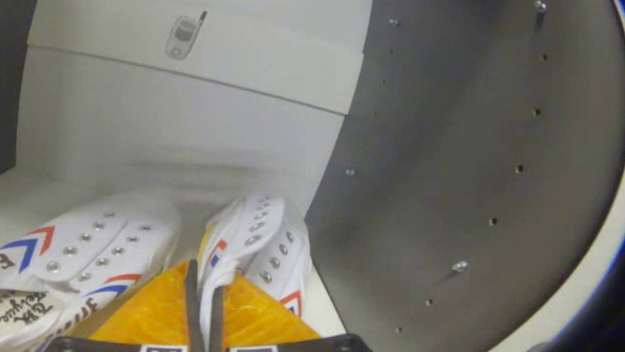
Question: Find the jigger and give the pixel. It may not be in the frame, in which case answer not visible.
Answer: not visible

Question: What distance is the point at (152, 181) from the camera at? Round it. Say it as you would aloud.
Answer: Twenty-six centimetres.

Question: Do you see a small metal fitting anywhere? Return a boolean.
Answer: True

